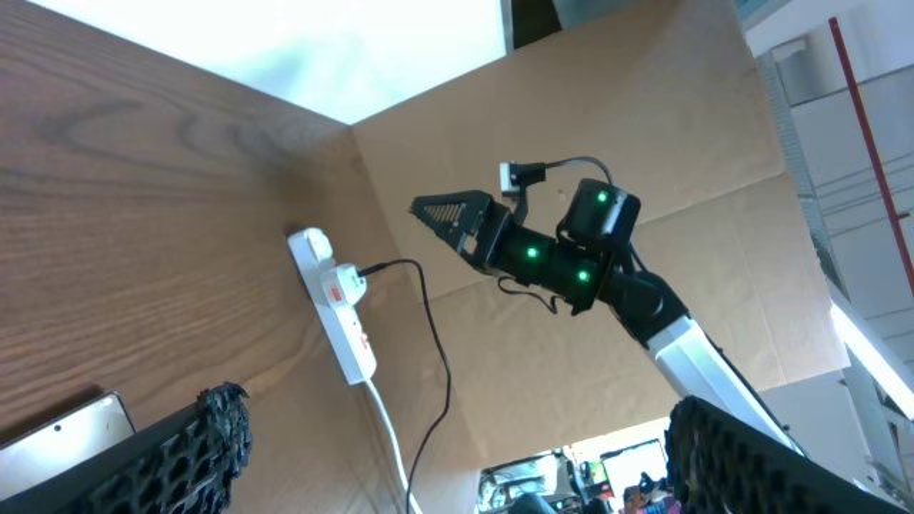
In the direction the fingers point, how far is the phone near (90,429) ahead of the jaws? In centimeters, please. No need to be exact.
Roughly 12 centimeters.
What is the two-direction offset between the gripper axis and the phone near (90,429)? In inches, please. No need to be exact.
It's 8 inches to the left and 5 inches down in the gripper's frame.
